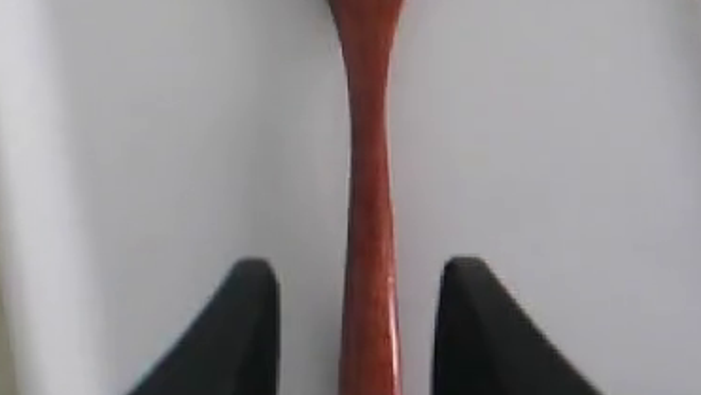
Query: Before grasping the white tray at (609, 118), does the gripper need to go left?
Result: nope
